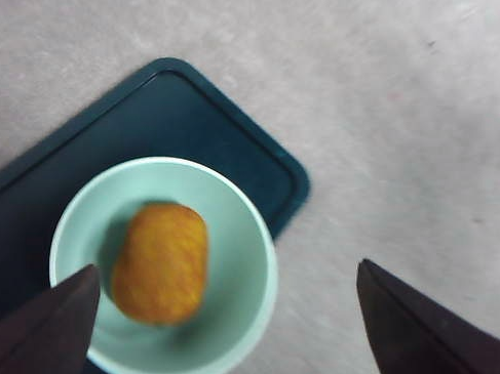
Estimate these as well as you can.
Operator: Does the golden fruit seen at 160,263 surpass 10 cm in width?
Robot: no
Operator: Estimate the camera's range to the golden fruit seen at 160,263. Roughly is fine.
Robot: roughly 26 cm
